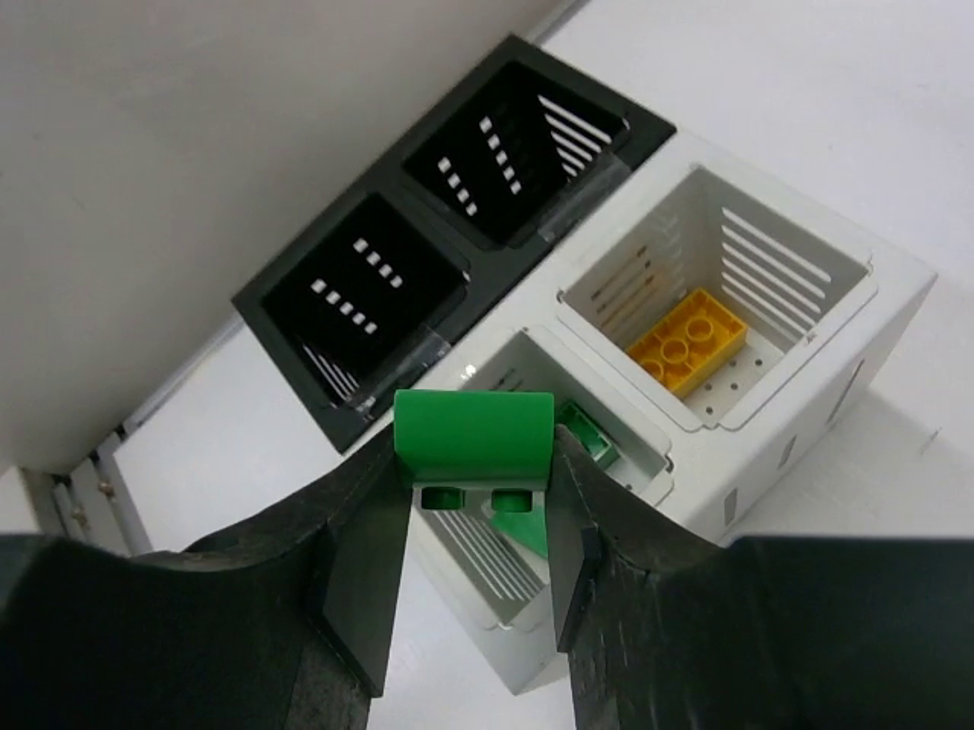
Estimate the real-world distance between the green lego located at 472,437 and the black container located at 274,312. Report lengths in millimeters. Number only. 191
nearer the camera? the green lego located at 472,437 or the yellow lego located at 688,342 green lego
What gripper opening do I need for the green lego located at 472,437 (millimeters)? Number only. 20
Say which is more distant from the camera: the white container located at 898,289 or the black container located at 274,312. black container
